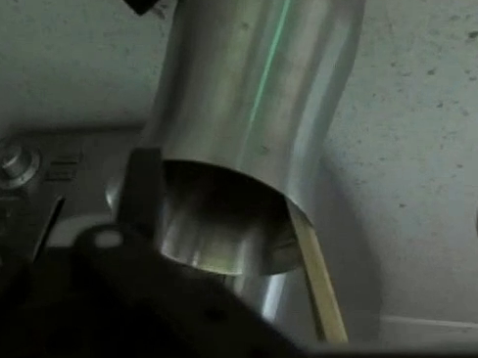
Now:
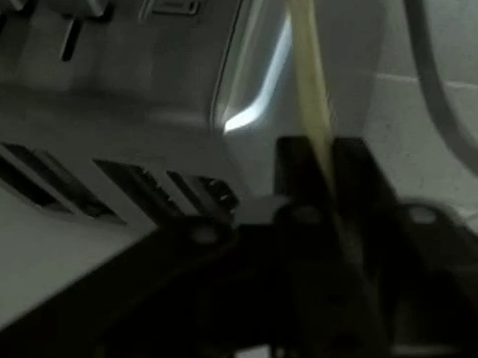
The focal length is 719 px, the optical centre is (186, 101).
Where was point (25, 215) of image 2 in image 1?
out of view
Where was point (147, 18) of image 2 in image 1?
hidden
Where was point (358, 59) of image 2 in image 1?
[356, 314]
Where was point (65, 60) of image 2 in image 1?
hidden
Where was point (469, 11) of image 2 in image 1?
[456, 261]
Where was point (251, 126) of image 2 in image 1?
out of view
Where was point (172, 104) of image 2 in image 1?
out of view
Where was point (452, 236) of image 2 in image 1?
on the gripper
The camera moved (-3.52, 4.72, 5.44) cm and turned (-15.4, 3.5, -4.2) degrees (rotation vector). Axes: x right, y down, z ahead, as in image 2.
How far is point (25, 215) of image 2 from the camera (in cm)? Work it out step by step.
Same point in image 1: out of view, so can't triangulate
Estimated depth ≈ 64.6 cm
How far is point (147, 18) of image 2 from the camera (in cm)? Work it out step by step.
Same point in image 1: hidden, so can't triangulate
Estimated depth ≈ 35.4 cm
